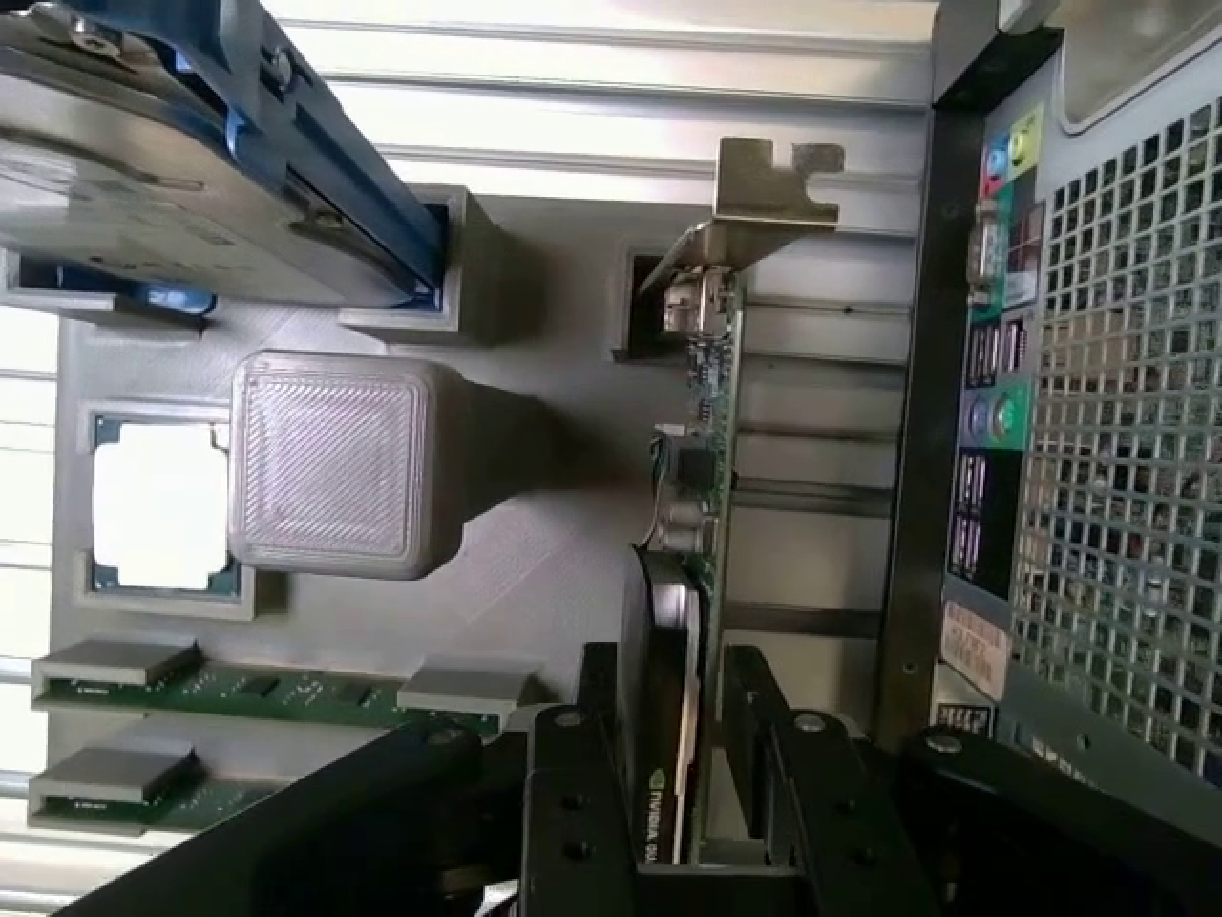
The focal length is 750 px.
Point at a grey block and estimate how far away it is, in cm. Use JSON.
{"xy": [335, 461], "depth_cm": 9.5}
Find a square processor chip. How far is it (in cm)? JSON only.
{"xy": [163, 501], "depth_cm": 23.0}
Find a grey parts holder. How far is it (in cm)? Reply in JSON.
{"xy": [556, 575], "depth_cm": 23.8}
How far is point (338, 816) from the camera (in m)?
0.08
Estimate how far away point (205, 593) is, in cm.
23.4
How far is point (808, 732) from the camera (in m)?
0.11
